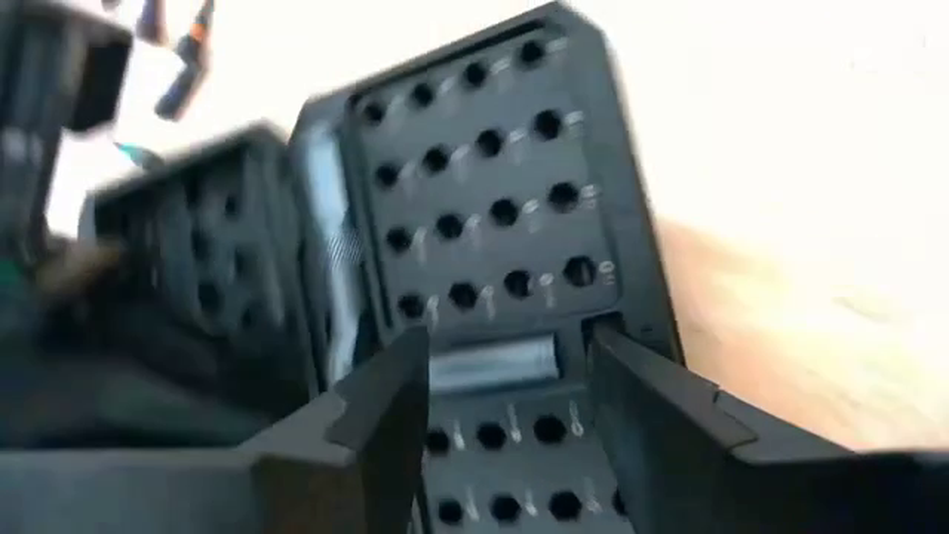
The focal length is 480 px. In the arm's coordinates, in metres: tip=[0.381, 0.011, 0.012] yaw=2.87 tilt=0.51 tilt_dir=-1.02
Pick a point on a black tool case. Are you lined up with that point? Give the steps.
Black tool case: at (485, 165)
Spot straight below the gripper: (519, 350)
Gap right in the picture ~ -0.009 m
Gap up in the picture ~ 0.043 m
Picture right, in the arm's axes = (cos(yaw), sin(yaw)) = (cos(2.87), sin(2.87)) = (-0.963, 0.268)
Picture up, in the arm's axes = (-sin(yaw), cos(yaw)) = (-0.268, -0.963)
Move = gap right * picture right + gap up * picture up = -0.009 * (-0.963, 0.268) + 0.043 * (-0.268, -0.963) = (-0.003, -0.044) m
Target = tip + move = (0.381, 0.011) + (-0.003, -0.044) = (0.378, -0.033) m
Length of the move = sqrt((-0.003)**2 + (-0.044)**2) = 0.044 m
Lined up (within 0.02 m)? 0.044 >= 0.02, so no
